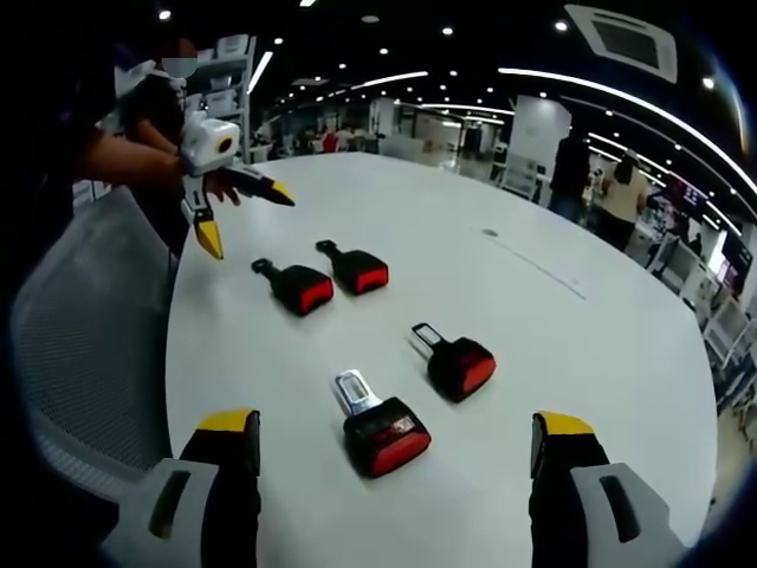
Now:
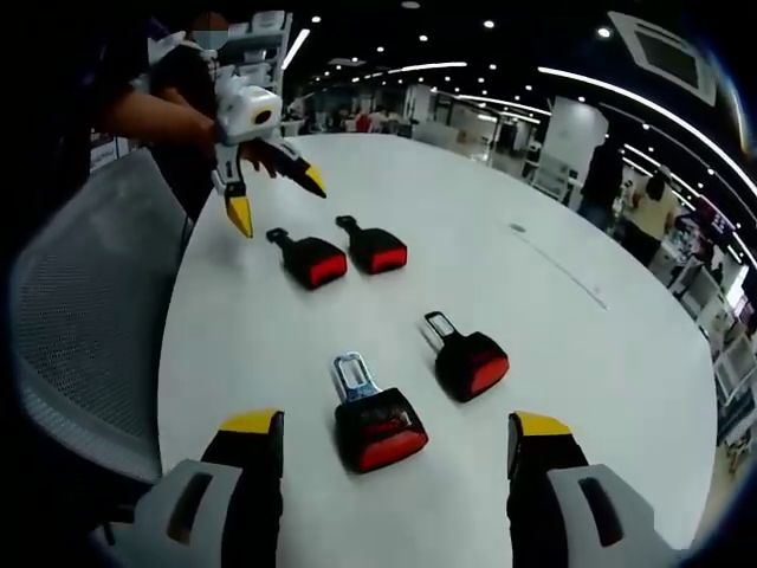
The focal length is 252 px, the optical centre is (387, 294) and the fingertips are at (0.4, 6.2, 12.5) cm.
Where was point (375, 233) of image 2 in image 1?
[356, 255]
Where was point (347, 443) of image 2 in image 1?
[357, 452]
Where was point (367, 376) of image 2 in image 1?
[367, 390]
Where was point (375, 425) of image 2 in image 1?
[381, 432]
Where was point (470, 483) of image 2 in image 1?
[475, 474]
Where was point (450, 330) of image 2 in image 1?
[437, 339]
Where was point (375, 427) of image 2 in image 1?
[381, 434]
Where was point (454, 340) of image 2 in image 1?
[442, 347]
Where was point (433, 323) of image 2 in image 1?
[421, 334]
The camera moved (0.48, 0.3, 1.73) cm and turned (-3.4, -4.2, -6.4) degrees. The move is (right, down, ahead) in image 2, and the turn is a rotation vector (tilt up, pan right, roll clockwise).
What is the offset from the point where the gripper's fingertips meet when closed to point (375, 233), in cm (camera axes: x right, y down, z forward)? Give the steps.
In image 1: (356, 255)
Lens distortion: small
With the camera's turn undone = (356, 255) rotated by (3.4, 4.2, 6.4) degrees = (380, 238)
Shift in x = 380 - 375 = 5 px, too small to triangulate
Estimated depth ~ 30.7 cm
Right of the camera ~ -1.5 cm
Down from the camera ~ -7.6 cm
From the fingertips = (right, down, depth) - fingertips = (-1.5, -7.6, 30.7) - (0.4, 6.2, 12.5) = (-1.9, -13.8, 18.2) cm
Would closing now pinch that exact spot? no
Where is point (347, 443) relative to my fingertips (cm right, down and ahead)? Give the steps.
In image 1: (357, 452)
Lens distortion: too large to triangulate
Estimated depth ~ 13.6 cm
Right of the camera ~ -2.5 cm
Down from the camera ~ 9.3 cm
From the fingertips = (right, down, depth) - fingertips = (-2.5, 9.3, 13.6) - (0.4, 6.2, 12.5) = (-2.9, 3.1, 1.1) cm
Would closing now pinch that exact spot? no
